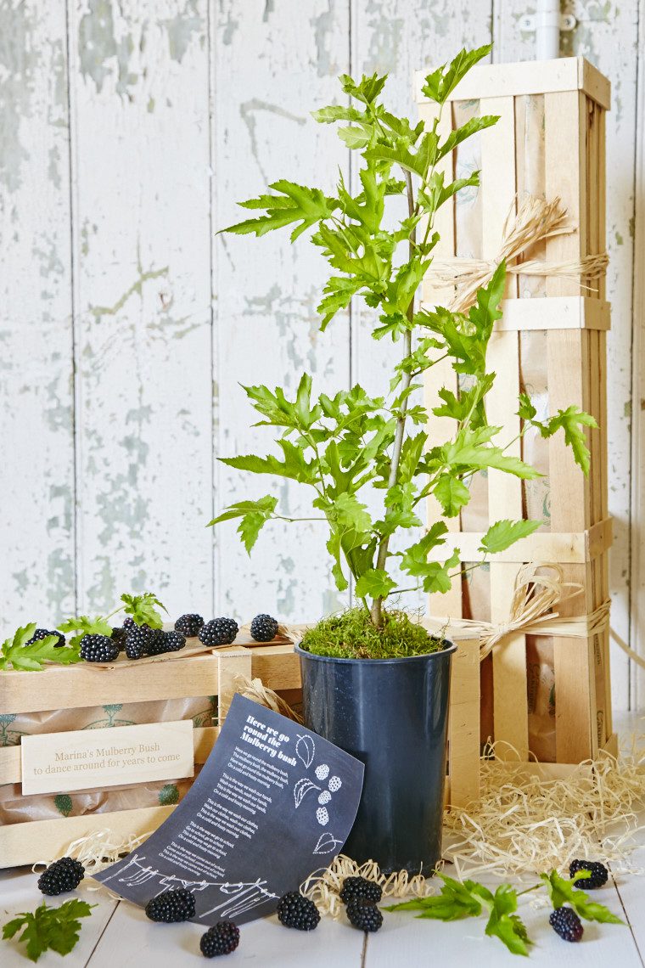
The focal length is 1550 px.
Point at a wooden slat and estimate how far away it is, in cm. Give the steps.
Pixel: (511, 430)
Edges: (496, 101), (520, 754)
Span in the image = √((520 - 496)² + (754 - 101)²) = 653 px
Physical span ≈ 58.0 cm
Depth = focal length × physical span / span in the image = 1550 × 58.0 / 653 = 137.7 cm
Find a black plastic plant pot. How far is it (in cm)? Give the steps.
Pixel: (387, 747)
Edges: (367, 661), (416, 873)
Span in the image = √((416 - 367)² + (873 - 661)²) = 218 px
Physical span ≈ 16.6 cm
Depth = focal length × physical span / span in the image = 1550 × 16.6 / 218 = 118.0 cm
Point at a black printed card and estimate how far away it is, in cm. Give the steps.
Pixel: (249, 821)
Edges: (140, 904), (338, 747)
Span in the image = √((338 - 140)² + (904 - 747)²) = 253 px
Physical span ≈ 19.2 cm
Depth = focal length × physical span / span in the image = 1550 × 19.2 / 253 = 117.6 cm
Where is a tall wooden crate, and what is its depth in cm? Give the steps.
Pixel: (547, 348)
Edges: (524, 63), (557, 760)
Span in the image = √((557 - 524)² + (760 - 63)²) = 698 px
Physical span ≈ 61.6 cm
Depth = focal length × physical span / span in the image = 1550 × 61.6 / 698 = 136.8 cm
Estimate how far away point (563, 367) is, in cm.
135.7
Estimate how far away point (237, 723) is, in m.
1.226
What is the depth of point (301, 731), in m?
1.199
